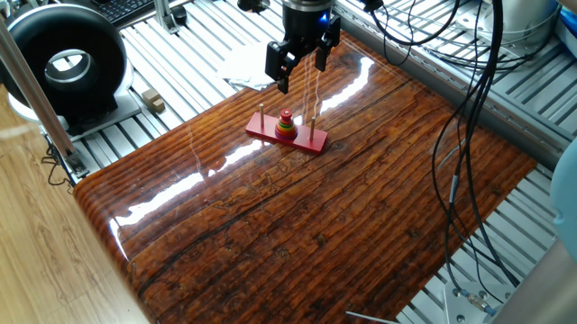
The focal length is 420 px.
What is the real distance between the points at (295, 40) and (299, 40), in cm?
1.0
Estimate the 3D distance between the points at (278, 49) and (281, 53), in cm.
1.1
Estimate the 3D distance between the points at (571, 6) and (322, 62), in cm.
43.0
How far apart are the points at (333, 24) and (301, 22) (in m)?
0.101
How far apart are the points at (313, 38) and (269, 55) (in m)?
0.080
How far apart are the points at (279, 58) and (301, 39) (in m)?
0.048
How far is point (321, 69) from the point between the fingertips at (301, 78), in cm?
4.4
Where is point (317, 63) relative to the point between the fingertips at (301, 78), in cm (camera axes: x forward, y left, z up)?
1.3, -3.0, 3.0
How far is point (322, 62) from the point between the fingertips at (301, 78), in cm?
4.7
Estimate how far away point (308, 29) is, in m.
0.622
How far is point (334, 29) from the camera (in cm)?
69.7
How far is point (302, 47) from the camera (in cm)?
66.0
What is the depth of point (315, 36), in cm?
67.1
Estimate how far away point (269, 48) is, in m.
0.646
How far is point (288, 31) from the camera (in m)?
0.640
